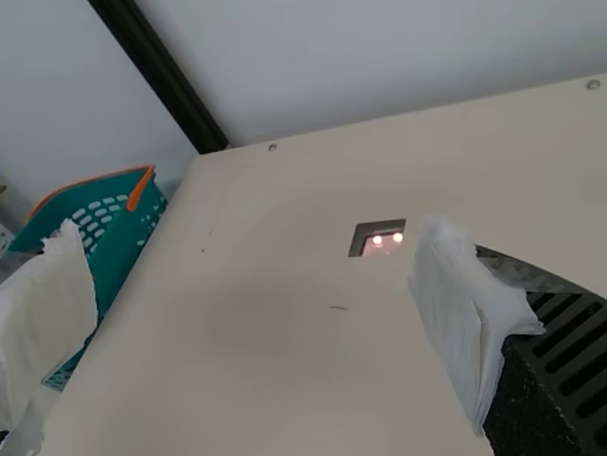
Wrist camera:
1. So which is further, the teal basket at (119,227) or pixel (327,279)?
The teal basket at (119,227) is further.
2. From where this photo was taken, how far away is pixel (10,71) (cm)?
That's 100.7 cm.
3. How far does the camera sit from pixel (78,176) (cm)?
120.5 cm, roughly.
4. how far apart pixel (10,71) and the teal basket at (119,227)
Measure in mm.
Around 452 mm.
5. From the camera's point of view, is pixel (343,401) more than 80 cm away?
no
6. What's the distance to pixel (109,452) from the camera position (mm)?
Approximately 587 mm.
